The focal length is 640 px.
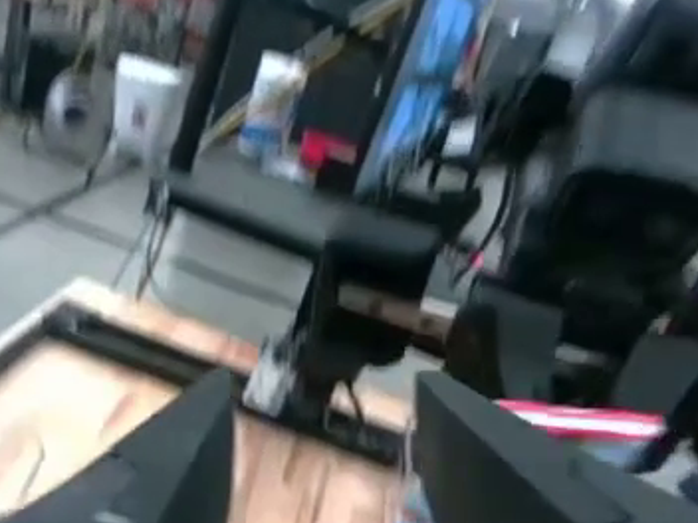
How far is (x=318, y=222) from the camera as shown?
1345 mm

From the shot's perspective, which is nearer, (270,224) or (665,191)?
(665,191)

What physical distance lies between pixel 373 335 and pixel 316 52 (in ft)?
4.707

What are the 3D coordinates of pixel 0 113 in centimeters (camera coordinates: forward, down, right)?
(372.3, -91.1, -213.4)

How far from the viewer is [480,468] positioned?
0.081 metres

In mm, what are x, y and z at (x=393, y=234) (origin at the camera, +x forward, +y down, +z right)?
(226, -9, 14)

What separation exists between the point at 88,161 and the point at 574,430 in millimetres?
3749

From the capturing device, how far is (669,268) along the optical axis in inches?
8.15

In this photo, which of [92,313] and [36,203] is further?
[36,203]

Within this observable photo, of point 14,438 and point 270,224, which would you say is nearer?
point 14,438

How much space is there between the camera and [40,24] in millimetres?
3753

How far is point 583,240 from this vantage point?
202 mm

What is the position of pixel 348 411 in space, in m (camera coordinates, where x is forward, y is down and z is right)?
(0.810, 0.189, -0.004)

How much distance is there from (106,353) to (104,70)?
3545 millimetres

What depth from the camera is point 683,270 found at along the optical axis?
0.209 m

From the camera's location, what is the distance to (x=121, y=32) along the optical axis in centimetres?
377.3

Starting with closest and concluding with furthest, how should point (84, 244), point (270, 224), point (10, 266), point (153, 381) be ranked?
point (153, 381), point (270, 224), point (10, 266), point (84, 244)

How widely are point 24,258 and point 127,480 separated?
2701 mm

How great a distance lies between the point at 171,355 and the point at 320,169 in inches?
35.79

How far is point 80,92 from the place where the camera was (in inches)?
151.76

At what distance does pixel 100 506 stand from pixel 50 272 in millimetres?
2627

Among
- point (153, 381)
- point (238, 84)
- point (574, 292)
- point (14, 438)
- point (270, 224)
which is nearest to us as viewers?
point (574, 292)

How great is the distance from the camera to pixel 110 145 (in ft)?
12.501
